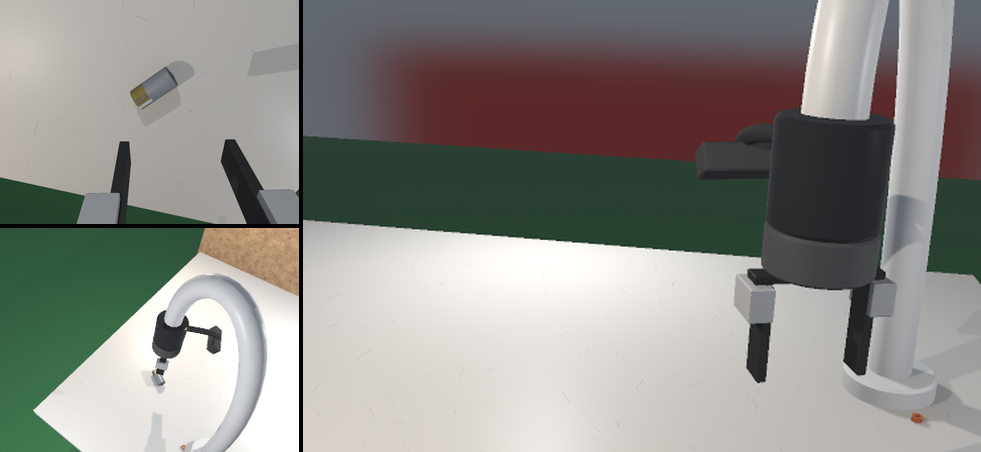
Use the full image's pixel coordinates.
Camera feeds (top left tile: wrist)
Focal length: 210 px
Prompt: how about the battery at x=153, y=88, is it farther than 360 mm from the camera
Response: No.

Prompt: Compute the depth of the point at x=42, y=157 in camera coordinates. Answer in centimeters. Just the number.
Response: 30.8

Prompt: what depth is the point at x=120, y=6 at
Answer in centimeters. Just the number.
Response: 20.9

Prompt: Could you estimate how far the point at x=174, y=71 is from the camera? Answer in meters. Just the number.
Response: 0.243

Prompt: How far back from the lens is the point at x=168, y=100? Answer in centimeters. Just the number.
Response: 26.2

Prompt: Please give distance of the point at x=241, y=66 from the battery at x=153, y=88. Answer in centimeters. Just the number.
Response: 10.7

